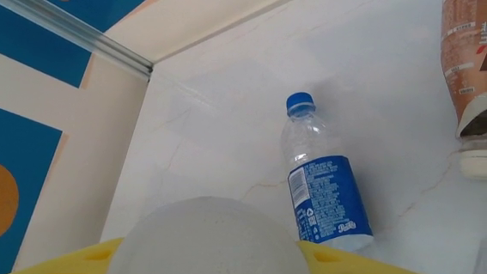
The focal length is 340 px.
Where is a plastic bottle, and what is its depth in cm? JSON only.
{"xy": [329, 210], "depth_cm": 28.5}
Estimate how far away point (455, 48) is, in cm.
25.6
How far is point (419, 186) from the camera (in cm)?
28.7
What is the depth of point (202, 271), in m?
0.06
